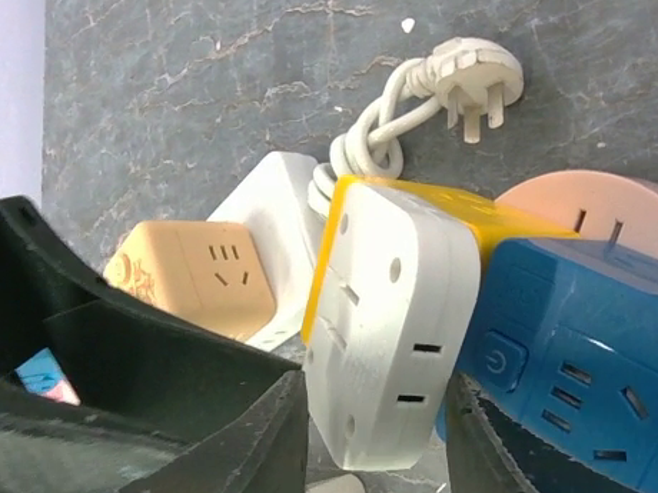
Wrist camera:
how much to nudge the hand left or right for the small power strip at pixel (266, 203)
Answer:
Left by 5.6 cm.
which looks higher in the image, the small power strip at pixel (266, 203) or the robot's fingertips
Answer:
The small power strip at pixel (266, 203).
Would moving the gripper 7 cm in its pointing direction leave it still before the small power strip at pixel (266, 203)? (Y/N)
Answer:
Y.
